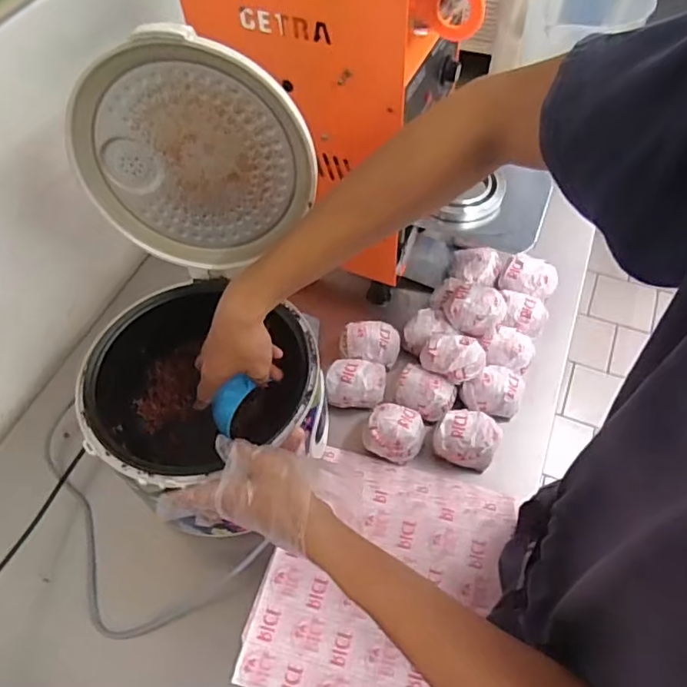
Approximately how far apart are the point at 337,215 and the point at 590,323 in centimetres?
161.2

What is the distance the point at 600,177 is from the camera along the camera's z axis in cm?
34.1

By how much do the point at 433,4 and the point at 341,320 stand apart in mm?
441

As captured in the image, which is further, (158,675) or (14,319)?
(14,319)

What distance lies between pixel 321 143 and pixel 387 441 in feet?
1.247

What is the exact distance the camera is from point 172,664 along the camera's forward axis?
2.202ft

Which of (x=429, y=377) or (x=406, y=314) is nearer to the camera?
(x=429, y=377)

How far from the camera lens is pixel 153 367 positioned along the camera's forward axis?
2.316 ft

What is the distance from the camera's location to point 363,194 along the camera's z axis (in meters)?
0.437

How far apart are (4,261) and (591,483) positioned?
748mm

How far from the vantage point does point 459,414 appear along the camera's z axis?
28.29 inches

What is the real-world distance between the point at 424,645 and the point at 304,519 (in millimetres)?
129

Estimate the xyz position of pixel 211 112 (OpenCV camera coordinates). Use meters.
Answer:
(-0.128, -0.224, 0.546)

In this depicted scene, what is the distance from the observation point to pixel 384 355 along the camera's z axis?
795mm

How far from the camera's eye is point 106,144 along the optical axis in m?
0.579

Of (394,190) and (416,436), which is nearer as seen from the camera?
(394,190)

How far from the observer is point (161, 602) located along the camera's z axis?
675 millimetres

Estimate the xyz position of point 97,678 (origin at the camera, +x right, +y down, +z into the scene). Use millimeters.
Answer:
(-280, 381, 641)

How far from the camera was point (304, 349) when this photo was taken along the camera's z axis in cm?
62.7

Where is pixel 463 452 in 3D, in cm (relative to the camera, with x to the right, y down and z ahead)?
(15.1, 13.6, 70.7)

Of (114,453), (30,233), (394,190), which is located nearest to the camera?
(394,190)

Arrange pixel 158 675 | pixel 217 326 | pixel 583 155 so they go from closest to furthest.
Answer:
pixel 583 155 < pixel 217 326 < pixel 158 675

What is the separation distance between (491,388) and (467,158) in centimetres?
40.1
